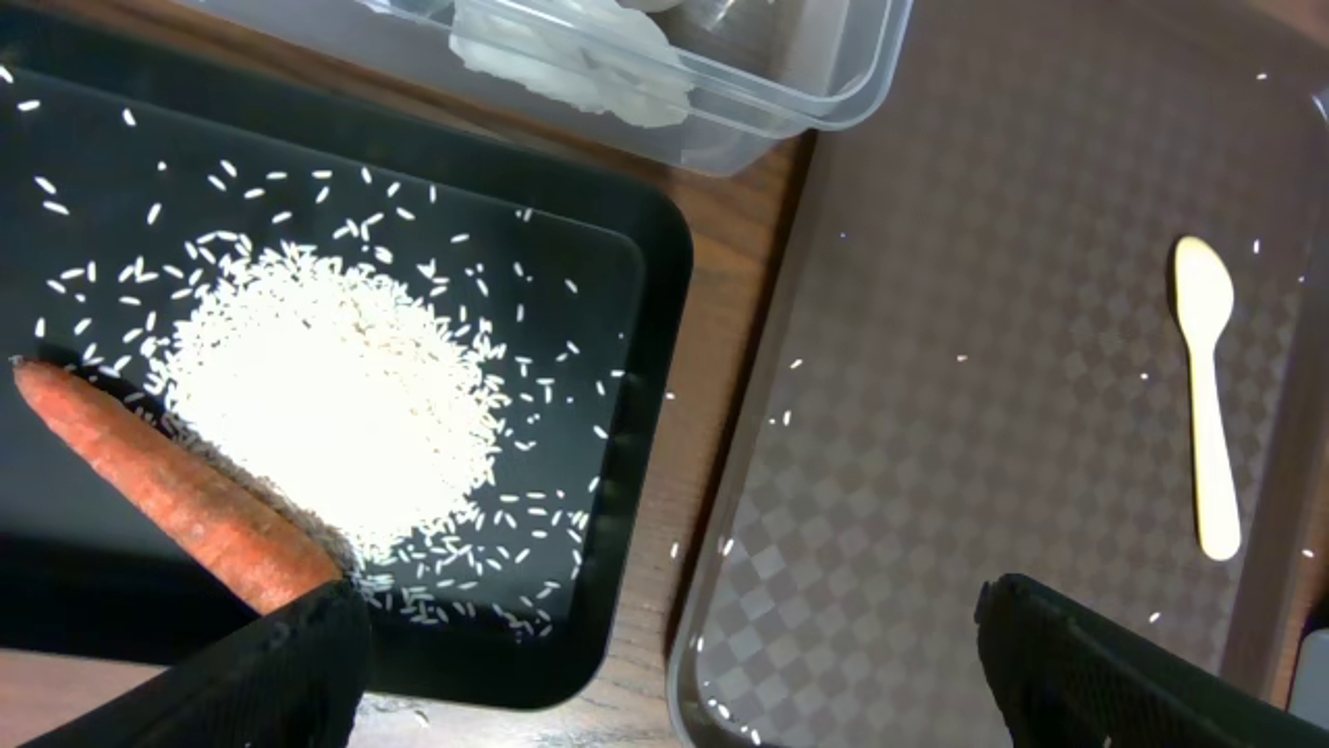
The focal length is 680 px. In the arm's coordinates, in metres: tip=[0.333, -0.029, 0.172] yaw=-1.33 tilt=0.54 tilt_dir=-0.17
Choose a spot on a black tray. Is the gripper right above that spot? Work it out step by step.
Black tray: at (109, 595)
Going straight down, the gripper lands at: (562, 472)
Gap right in the image ~ -0.157 m
Gap up in the image ~ -0.042 m
Image right, in the arm's axes = (cos(yaw), sin(yaw)) = (cos(-1.33), sin(-1.33)) = (0.238, -0.971)
Image up, in the arm's axes = (-sin(yaw), cos(yaw)) = (0.971, 0.238)
Move = gap right * image right + gap up * image up = -0.157 * (0.238, -0.971) + (-0.042) * (0.971, 0.238) = (-0.078, 0.142) m
Goal = tip + move = (0.333, -0.029) + (-0.078, 0.142) = (0.255, 0.113) m
Length of the move = sqrt((-0.078)**2 + 0.142**2) = 0.162 m
Lined up (within 0.02 m)? 0.162 >= 0.02, so no
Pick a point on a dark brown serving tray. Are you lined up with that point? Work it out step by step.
Dark brown serving tray: at (1095, 127)
Going straight down, the gripper lands at: (562, 472)
Gap right in the image ~ 0.253 m
Gap up in the image ~ 0.165 m
Image right, in the arm's axes = (cos(yaw), sin(yaw)) = (cos(-1.33), sin(-1.33)) = (0.238, -0.971)
Image up, in the arm's axes = (-sin(yaw), cos(yaw)) = (0.971, 0.238)
Move = gap right * image right + gap up * image up = 0.253 * (0.238, -0.971) + 0.165 * (0.971, 0.238) = (0.220, -0.206) m
Goal = tip + move = (0.333, -0.029) + (0.220, -0.206) = (0.553, -0.235) m
Length of the move = sqrt(0.220**2 + (-0.206)**2) = 0.301 m
Lined up (within 0.02 m)? 0.301 >= 0.02, so no
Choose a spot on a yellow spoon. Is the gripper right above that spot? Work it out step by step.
Yellow spoon: at (1201, 273)
Going straight down, the gripper lands at: (562, 472)
Gap right in the image ~ 0.313 m
Gap up in the image ~ 0.096 m
Image right, in the arm's axes = (cos(yaw), sin(yaw)) = (cos(-1.33), sin(-1.33)) = (0.238, -0.971)
Image up, in the arm's axes = (-sin(yaw), cos(yaw)) = (0.971, 0.238)
Move = gap right * image right + gap up * image up = 0.313 * (0.238, -0.971) + 0.096 * (0.971, 0.238) = (0.168, -0.281) m
Goal = tip + move = (0.333, -0.029) + (0.168, -0.281) = (0.501, -0.310) m
Length of the move = sqrt(0.168**2 + (-0.281)**2) = 0.327 m
Lined up (within 0.02 m)? 0.327 >= 0.02, so no
